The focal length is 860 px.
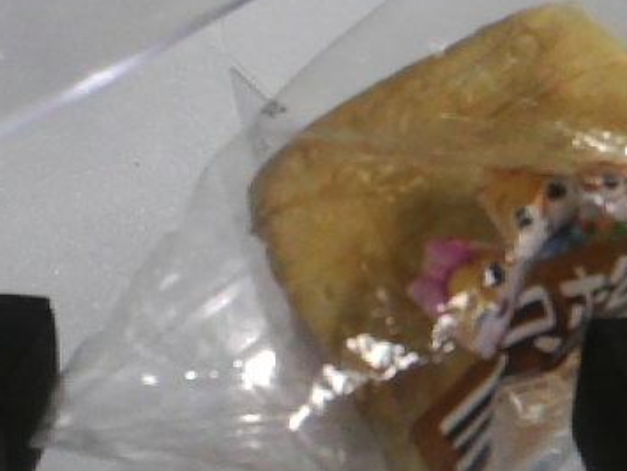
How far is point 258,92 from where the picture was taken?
1.207 ft

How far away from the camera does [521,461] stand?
5.74 inches

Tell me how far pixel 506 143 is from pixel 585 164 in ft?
0.04

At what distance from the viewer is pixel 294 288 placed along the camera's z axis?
0.400 ft

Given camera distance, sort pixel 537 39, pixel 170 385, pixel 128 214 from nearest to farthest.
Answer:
pixel 537 39
pixel 170 385
pixel 128 214

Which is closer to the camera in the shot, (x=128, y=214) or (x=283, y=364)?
(x=283, y=364)

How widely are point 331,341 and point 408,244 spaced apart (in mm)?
17

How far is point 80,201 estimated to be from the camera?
0.34 meters

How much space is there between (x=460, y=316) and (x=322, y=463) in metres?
0.03

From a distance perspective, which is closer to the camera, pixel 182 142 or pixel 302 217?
pixel 302 217

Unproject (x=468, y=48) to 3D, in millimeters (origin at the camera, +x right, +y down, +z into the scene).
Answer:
(26, -31, 143)

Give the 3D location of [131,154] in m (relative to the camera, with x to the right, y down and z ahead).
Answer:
(-0.075, -0.034, 0.358)

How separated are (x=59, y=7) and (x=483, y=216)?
0.35 metres

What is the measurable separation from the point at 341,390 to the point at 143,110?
0.28 m

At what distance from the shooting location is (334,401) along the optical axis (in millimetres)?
115

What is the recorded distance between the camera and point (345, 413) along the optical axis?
115 millimetres

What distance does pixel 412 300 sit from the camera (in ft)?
0.37

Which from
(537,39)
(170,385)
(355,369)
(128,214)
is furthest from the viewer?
(128,214)

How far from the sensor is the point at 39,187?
349 millimetres

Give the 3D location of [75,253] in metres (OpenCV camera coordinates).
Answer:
(-0.090, 0.006, 0.332)

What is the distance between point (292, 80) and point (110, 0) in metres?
0.10

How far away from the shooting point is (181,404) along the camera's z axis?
0.587 ft

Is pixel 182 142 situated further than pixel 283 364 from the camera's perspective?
Yes
